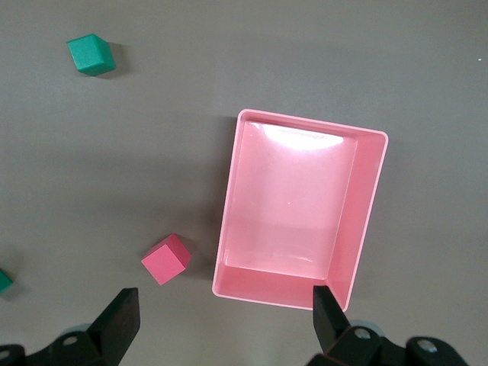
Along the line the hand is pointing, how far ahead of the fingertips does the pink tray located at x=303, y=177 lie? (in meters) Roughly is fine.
I'd say 0.41 m.
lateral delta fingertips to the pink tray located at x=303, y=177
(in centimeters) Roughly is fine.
About 13 cm to the right, I think.
